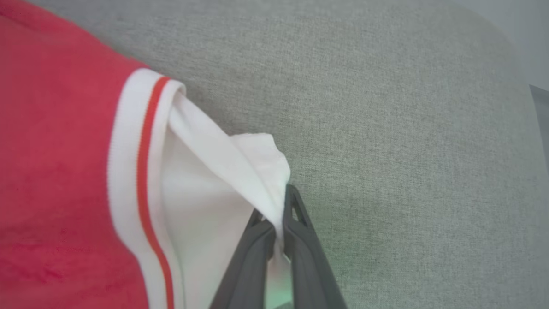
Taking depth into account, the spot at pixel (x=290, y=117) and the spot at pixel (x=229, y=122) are 0.04 meters apart.
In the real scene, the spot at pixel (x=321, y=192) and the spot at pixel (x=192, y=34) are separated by 0.15 meters, point to point.
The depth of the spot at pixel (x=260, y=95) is 0.17 meters.
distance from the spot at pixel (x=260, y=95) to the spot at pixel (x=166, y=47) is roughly 0.08 meters
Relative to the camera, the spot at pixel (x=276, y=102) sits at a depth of 0.16 meters.
